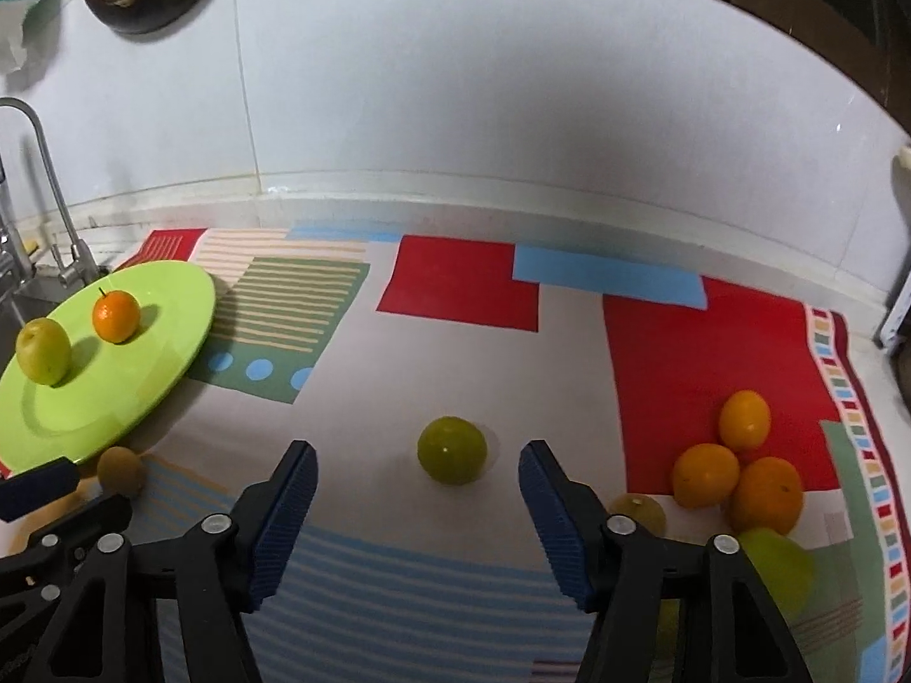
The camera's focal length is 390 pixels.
Would the plate at <110, 389> be cut away before the middle if you cropped the photo bit by bit from its right side?
=> No
Should a centred tool travel away from or towards the left side of the frame to grab the plate at <110, 389>?
=> Towards
